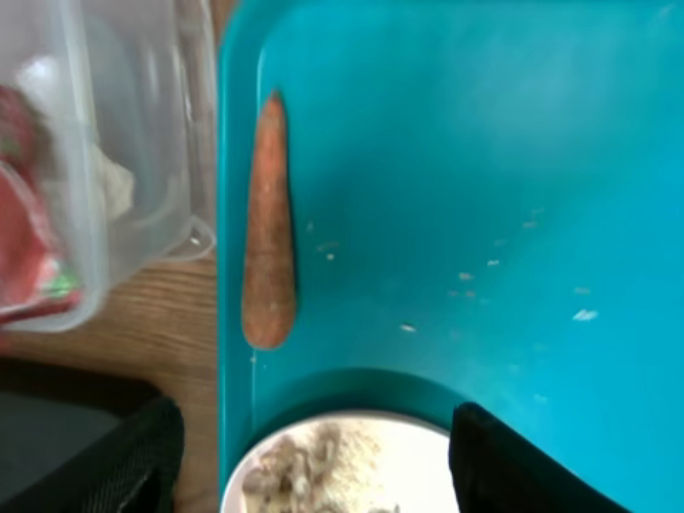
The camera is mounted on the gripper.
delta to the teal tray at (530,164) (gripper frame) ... right: 9.7 cm, up: 1.8 cm, forward: 13.4 cm
